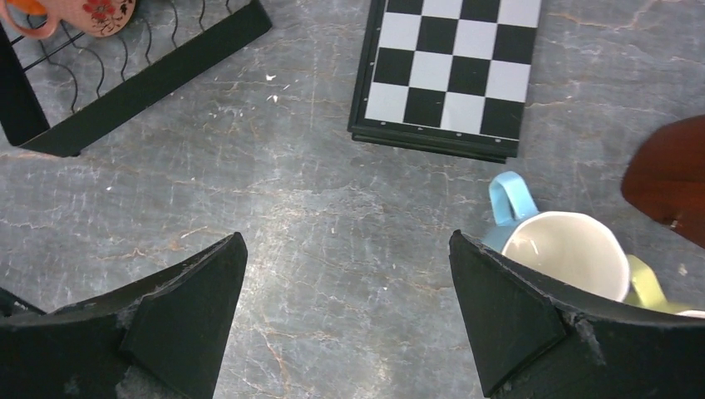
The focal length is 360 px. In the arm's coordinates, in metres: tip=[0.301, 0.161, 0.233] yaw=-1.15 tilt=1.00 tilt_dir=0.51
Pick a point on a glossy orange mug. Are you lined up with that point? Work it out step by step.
Glossy orange mug: at (99, 17)
Where the gripper would land if it went straight down: (377, 239)
Error right in the image ≈ -0.287 m
Error up in the image ≈ 0.232 m
Image right, in the arm's axes = (cos(yaw), sin(yaw)) = (cos(-1.15), sin(-1.15)) = (0.408, -0.913)
Image up, in the arm's axes = (-sin(yaw), cos(yaw)) = (0.913, 0.408)
Move = error right · image right + error up · image up = -0.287 · (0.408, -0.913) + 0.232 · (0.913, 0.408) = (0.095, 0.357) m
Target = tip + move = (0.301, 0.161) + (0.095, 0.357) = (0.396, 0.518) m
Length of the move = √(0.095² + 0.357²) = 0.369 m
Lined up (within 0.02 m)? 0.369 ≥ 0.02, so no
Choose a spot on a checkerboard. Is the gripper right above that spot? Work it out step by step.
Checkerboard: at (441, 87)
Where the gripper would land if it went straight down: (377, 239)
Error right in the image ≈ 0.063 m
Error up in the image ≈ 0.141 m
Image right, in the arm's axes = (cos(yaw), sin(yaw)) = (cos(-1.15), sin(-1.15)) = (0.408, -0.913)
Image up, in the arm's axes = (-sin(yaw), cos(yaw)) = (0.913, 0.408)
Move = error right · image right + error up · image up = 0.063 · (0.408, -0.913) + 0.141 · (0.913, 0.408) = (0.154, 0.000) m
Target = tip + move = (0.301, 0.161) + (0.154, 0.000) = (0.455, 0.161) m
Length of the move = √(0.154² + 0.000²) = 0.154 m
Lined up (within 0.02 m)? 0.154 ≥ 0.02, so no
